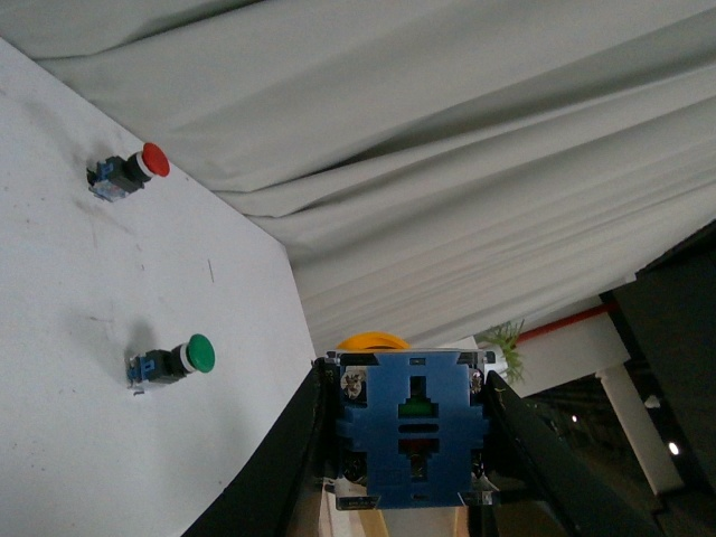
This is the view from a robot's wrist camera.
Query: Find the distance between pixel x=158, y=429 and the camera.
Result: Its depth is about 43.3 cm.
Query: Is pixel x=252, y=116 farther from the camera than pixel x=545, y=203?
Result: No
Query: closer to camera: pixel x=132, y=170 or pixel x=624, y=78?
Result: Pixel x=132, y=170 is in front.
Query: Is pixel x=312, y=307 located more distant from the camera compared to pixel x=582, y=99?
Result: Yes
Query: Kindly provide the distance between pixel x=158, y=429 and pixel x=312, y=307.
Result: I'd say 72.9 cm.
